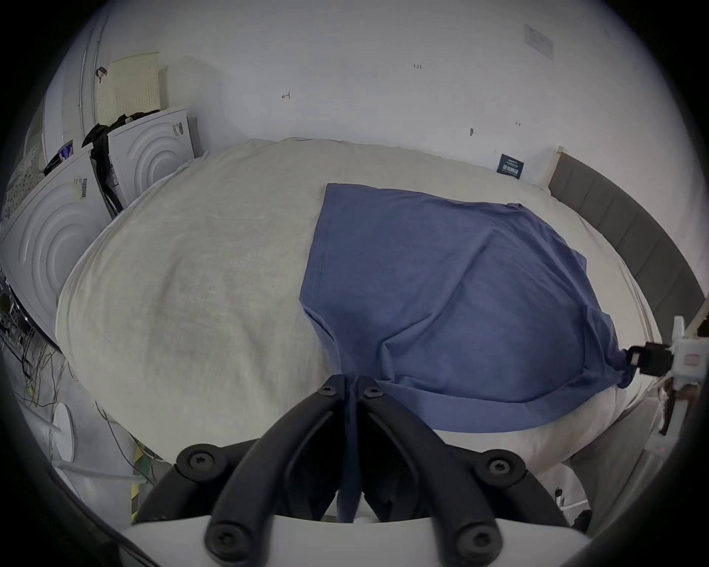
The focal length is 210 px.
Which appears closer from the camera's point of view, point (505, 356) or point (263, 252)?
point (505, 356)

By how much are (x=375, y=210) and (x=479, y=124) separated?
102.4 cm

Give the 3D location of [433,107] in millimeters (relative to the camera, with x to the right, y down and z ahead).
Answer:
(389, -879, 750)

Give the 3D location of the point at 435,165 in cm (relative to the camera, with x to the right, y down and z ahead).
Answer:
(30.2, -44.6, 67.2)

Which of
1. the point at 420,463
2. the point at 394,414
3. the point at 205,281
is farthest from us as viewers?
the point at 205,281

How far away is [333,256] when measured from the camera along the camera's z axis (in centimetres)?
27.1

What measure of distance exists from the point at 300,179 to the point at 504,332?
503mm

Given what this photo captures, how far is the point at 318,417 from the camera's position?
0.07 meters

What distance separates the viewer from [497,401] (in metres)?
0.15

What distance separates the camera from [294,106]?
79.6 cm

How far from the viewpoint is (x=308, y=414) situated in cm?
6.9

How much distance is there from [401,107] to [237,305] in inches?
43.94

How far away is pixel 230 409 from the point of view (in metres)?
0.14

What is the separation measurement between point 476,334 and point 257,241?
0.32 m

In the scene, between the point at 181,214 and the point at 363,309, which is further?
the point at 181,214

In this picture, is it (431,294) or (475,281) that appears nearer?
(431,294)

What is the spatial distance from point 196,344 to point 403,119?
117.4 cm

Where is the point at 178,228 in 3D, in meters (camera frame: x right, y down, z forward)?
(-0.344, -0.109, 0.306)

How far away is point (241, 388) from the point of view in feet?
0.51

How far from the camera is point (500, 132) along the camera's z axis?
75.6 centimetres

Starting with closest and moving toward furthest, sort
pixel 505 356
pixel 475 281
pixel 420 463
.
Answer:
pixel 420 463 → pixel 505 356 → pixel 475 281

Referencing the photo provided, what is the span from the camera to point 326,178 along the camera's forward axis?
18.25 inches

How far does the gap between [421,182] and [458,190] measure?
4.23 inches
